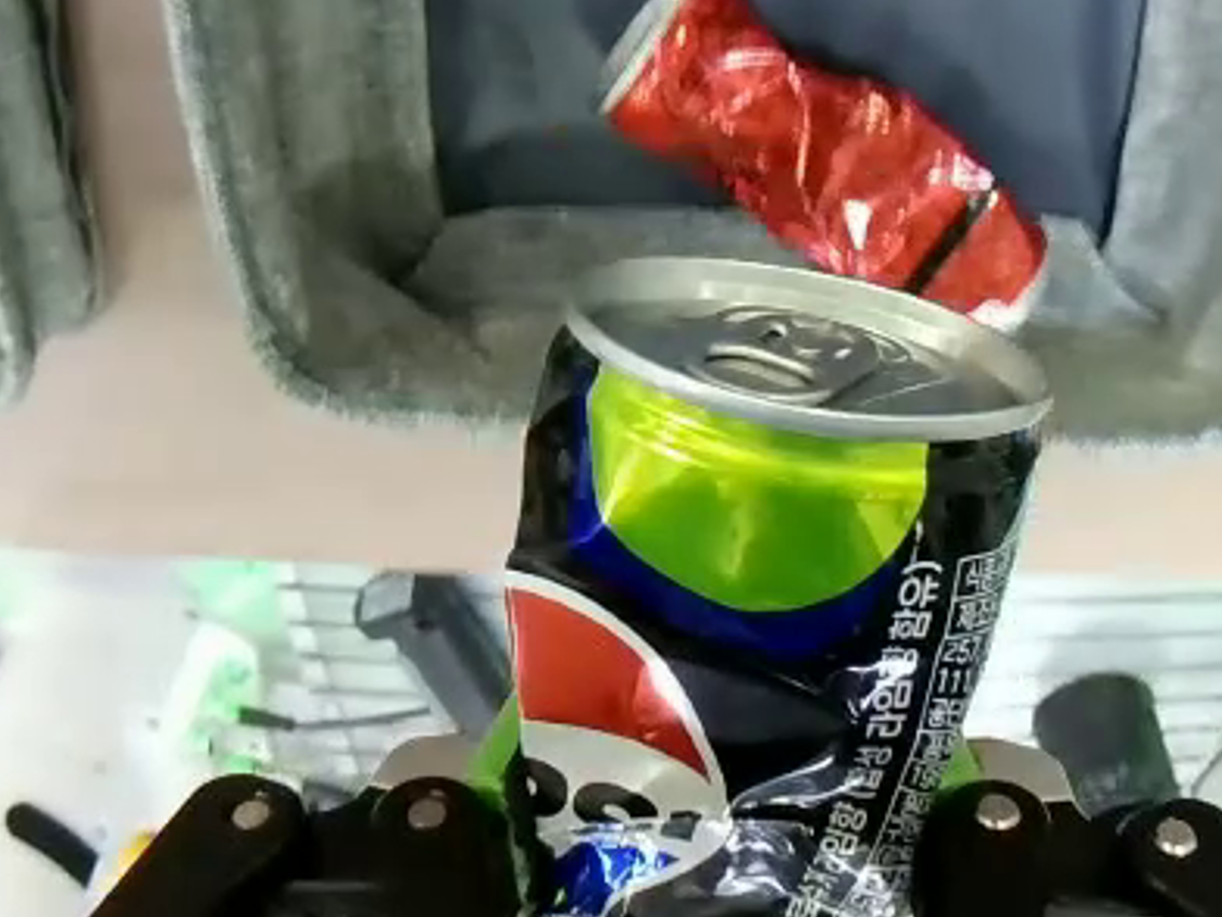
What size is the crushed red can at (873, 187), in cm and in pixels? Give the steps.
True size ≈ 13.7 cm
Opposite edges: (633, 24), (1032, 296)
Size in the image = sqrt((1032 - 633)^2 + (296 - 24)^2) = 483 px
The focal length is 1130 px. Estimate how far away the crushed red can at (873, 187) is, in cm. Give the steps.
Depth = focal length * true size / size in the image = 1130 * 13.7 / 483 = 32.1 cm
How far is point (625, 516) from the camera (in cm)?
12.1
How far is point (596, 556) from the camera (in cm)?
12.3
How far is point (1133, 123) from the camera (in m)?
0.327
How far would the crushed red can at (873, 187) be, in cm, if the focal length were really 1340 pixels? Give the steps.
Depth = focal length * true size / size in the image = 1340 * 13.7 / 483 = 38.0 cm
